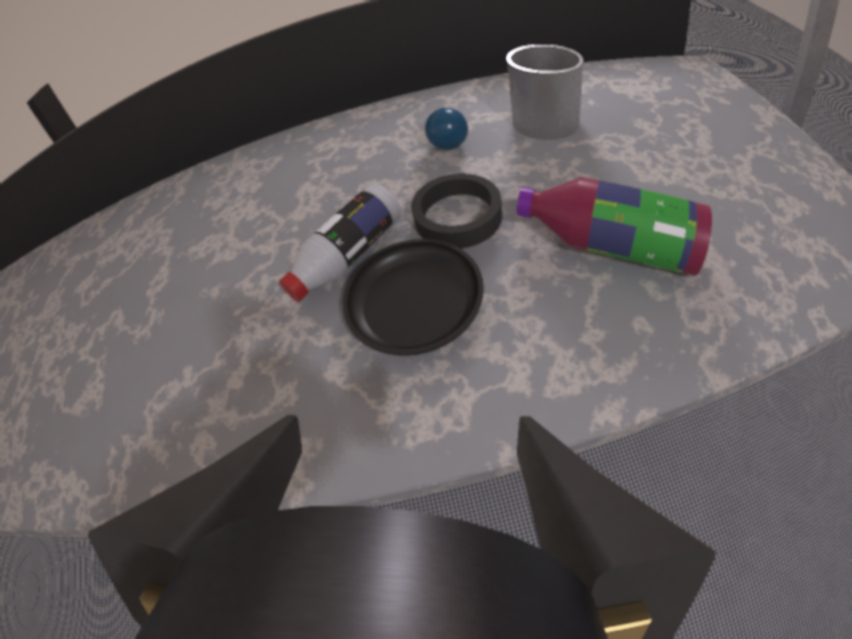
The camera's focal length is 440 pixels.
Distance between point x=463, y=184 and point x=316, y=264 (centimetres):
19.0 cm
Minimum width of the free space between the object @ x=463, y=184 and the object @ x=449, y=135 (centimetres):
6.6 cm
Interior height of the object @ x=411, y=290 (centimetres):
1.5 cm
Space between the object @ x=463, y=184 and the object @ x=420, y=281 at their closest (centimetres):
0.5 cm
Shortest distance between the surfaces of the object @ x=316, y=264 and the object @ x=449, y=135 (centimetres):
11.9 cm
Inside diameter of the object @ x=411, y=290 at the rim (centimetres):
12.3 cm
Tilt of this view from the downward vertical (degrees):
35 deg
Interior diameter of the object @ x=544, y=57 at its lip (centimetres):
9.0 cm
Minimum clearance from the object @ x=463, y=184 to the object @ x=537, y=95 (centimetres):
13.0 cm
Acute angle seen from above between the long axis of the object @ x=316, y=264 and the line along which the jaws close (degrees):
52 deg
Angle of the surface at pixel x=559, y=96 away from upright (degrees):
1 deg
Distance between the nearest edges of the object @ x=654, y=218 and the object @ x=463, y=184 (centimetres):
2.1 cm
